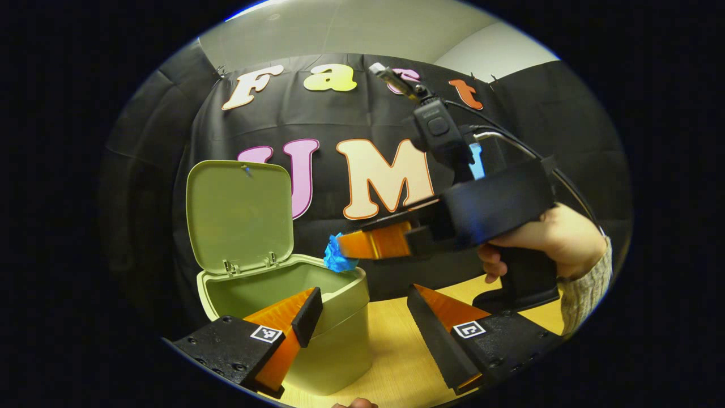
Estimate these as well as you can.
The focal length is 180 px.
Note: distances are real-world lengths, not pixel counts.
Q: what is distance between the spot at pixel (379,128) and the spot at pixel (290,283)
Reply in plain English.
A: Best guess: 60.8cm.
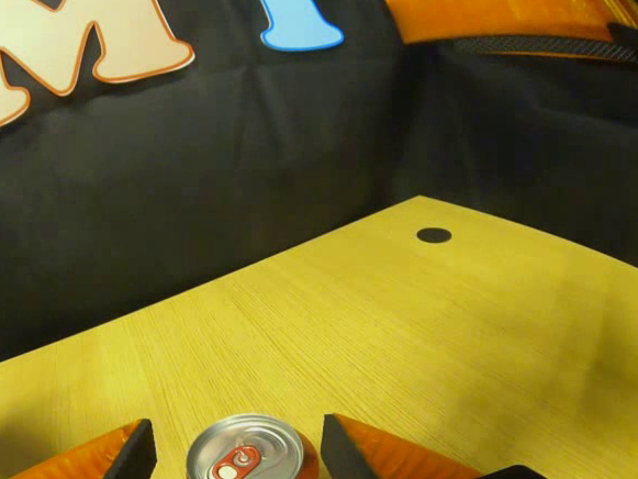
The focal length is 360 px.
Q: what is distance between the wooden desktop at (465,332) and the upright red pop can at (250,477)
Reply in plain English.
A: Best guess: 27.2cm.
